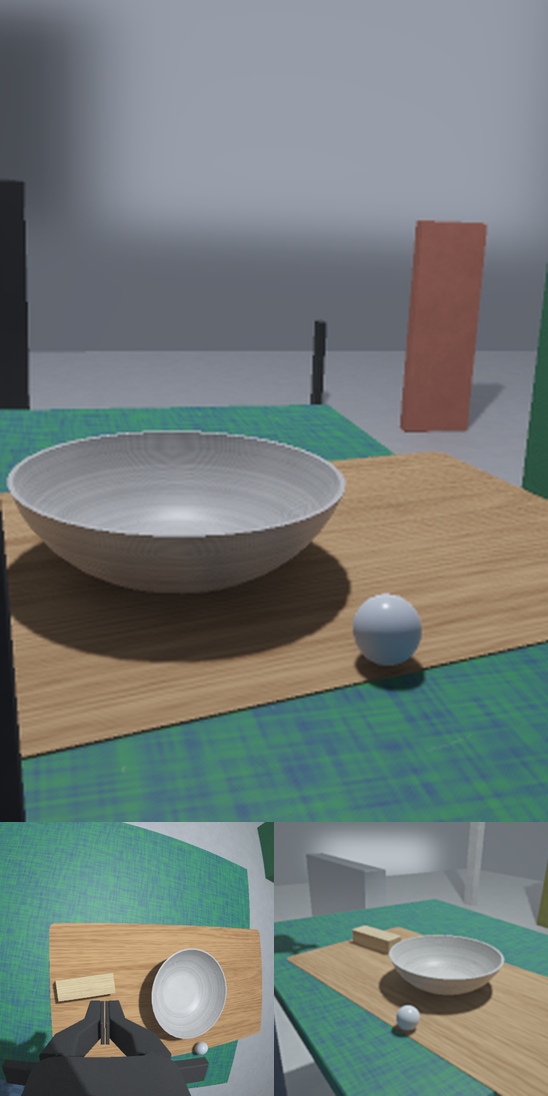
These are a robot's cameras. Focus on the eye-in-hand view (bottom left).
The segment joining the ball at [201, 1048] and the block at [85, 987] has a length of three hundred fourteen millimetres.
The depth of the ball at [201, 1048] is five hundred millimetres.
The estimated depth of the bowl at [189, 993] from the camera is five hundred twenty-one millimetres.
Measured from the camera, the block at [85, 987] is four hundred sixteen millimetres away.
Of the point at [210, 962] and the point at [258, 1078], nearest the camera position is the point at [210, 962].
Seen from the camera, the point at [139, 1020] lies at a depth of four hundred eighty-two millimetres.
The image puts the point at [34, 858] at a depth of four hundred twenty-three millimetres.
